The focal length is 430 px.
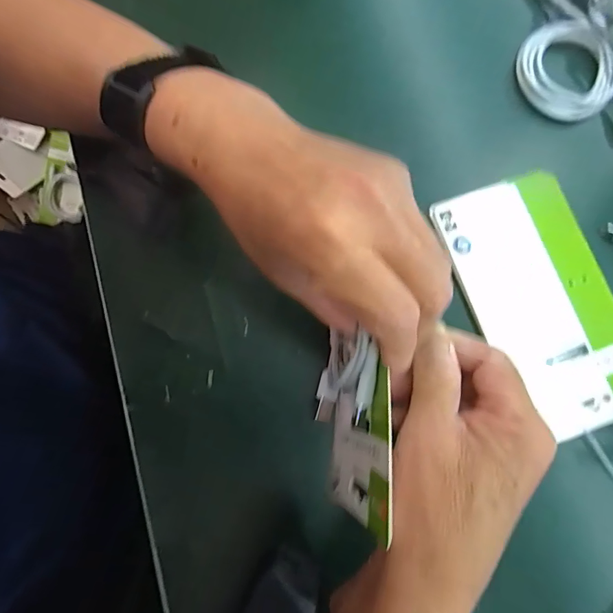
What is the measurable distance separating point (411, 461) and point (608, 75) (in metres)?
0.34

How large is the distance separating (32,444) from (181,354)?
10.1 cm

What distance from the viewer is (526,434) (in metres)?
0.20

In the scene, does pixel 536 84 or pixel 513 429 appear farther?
pixel 536 84

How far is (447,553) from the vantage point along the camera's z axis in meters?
0.18

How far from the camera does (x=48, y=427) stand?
28.7 cm

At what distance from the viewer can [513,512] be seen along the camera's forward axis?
19.2 cm

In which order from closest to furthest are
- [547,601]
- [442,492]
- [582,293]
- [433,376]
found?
[442,492]
[433,376]
[582,293]
[547,601]

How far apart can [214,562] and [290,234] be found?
0.22m

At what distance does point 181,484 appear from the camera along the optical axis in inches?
11.52

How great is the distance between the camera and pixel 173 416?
30.4 centimetres

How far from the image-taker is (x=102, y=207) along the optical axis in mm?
328

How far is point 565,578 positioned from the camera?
359mm

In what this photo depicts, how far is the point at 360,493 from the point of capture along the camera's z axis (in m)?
0.24

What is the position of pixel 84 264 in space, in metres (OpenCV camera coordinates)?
(-0.212, -0.041, 0.425)

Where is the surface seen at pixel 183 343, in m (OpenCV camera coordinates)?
(-0.086, 0.025, 0.310)

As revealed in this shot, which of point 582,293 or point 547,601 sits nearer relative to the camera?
point 582,293

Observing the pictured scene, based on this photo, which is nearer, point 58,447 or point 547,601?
point 58,447

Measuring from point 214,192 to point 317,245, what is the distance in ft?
0.24

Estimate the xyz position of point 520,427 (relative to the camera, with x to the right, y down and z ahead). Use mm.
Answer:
(100, 56, 199)

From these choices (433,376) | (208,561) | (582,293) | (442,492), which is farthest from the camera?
(582,293)

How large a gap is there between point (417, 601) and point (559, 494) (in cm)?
27.8

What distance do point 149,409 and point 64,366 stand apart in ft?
0.23
